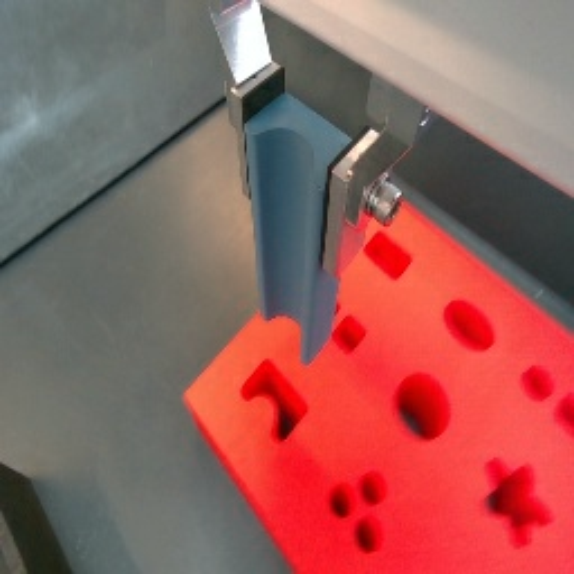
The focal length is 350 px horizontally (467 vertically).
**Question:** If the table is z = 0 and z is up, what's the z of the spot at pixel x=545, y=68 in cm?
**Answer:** Around 24.8 centimeters

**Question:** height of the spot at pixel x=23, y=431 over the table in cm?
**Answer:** Around 0.0 centimeters

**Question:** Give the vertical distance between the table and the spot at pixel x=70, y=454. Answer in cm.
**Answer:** Around 0.0 centimeters

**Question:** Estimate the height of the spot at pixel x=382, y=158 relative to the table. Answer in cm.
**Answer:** Around 20.7 centimeters

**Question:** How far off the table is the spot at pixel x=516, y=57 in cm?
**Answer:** Around 24.8 centimeters

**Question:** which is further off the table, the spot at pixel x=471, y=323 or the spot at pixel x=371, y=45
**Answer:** The spot at pixel x=371, y=45

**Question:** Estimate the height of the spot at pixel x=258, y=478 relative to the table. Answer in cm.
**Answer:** Around 4.9 centimeters

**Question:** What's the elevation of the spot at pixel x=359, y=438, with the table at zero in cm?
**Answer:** Around 4.9 centimeters

